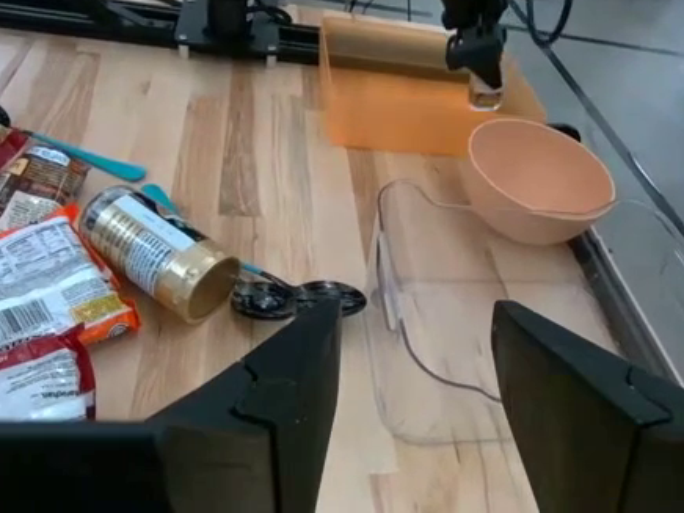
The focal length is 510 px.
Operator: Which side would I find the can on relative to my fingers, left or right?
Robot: Left.
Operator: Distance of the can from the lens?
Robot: Roughly 35.7 centimeters.
